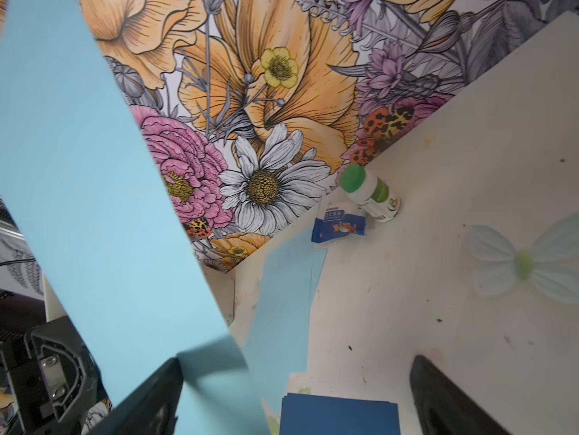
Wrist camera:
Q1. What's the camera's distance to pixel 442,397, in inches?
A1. 3

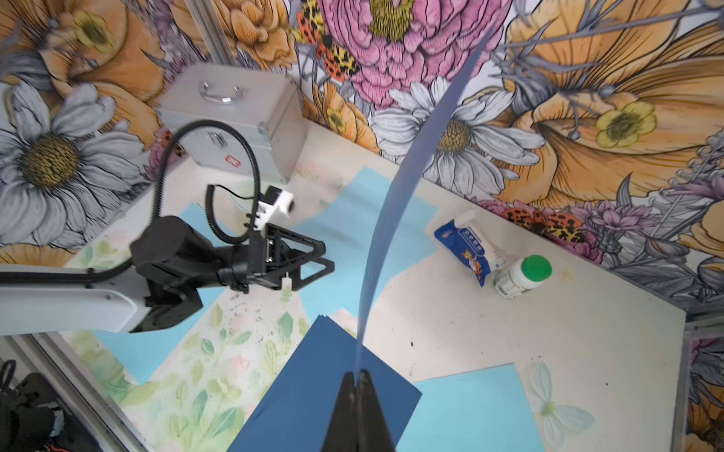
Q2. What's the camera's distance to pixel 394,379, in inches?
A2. 17

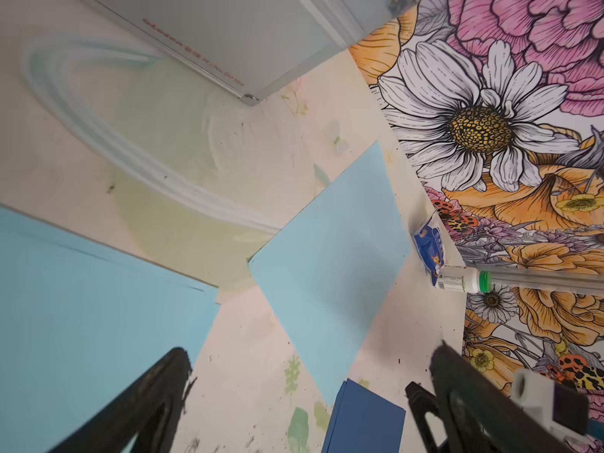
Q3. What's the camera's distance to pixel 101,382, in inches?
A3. 6

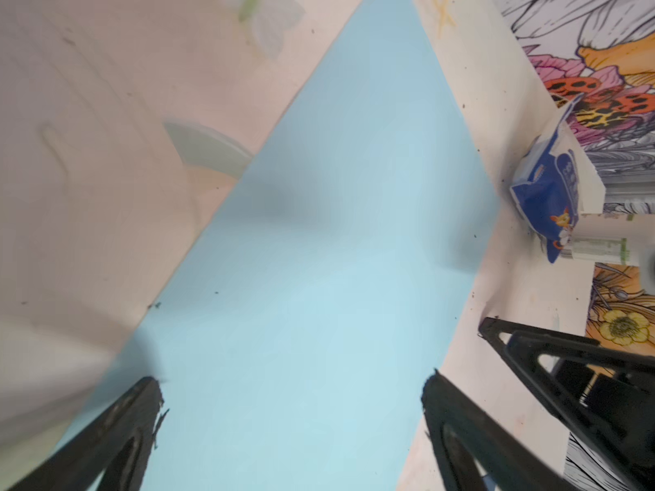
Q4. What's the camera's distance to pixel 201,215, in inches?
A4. 4

